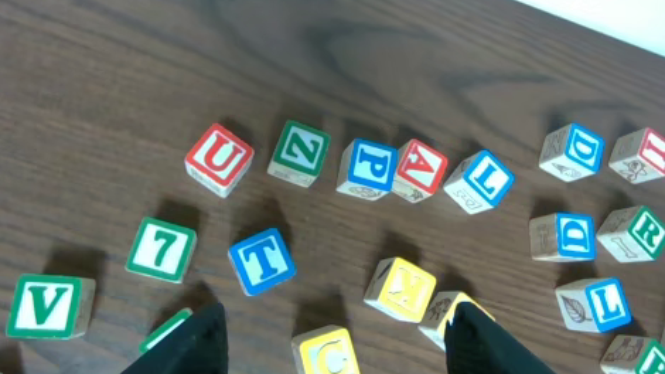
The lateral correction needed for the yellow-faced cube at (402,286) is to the right.
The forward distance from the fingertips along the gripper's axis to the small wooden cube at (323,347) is 12 cm.
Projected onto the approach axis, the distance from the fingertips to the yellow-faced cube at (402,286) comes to 15 cm.
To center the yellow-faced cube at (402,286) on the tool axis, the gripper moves 4 cm to the right and 12 cm down.
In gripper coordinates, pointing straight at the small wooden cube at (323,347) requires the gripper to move down.
